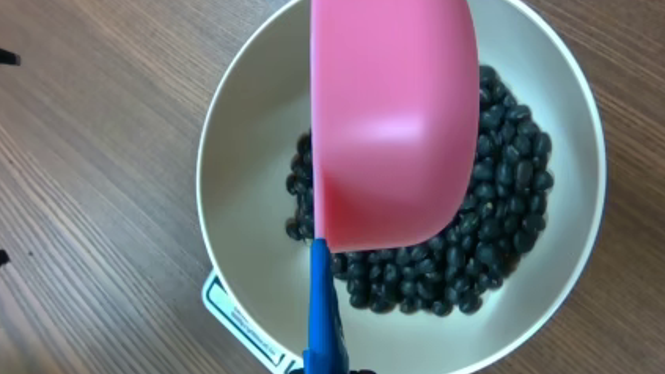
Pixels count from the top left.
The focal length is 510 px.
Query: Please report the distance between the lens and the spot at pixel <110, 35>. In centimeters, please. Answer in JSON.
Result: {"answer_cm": 39.9}
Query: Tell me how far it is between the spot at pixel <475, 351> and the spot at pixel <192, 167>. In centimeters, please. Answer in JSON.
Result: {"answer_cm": 24.1}
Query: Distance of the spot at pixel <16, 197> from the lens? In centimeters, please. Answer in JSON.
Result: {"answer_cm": 43.3}
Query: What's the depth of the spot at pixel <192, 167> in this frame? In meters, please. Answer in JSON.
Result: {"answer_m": 0.363}
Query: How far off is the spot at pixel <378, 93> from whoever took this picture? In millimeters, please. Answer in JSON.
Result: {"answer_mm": 111}
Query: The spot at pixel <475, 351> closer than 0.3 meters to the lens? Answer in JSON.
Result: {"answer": true}
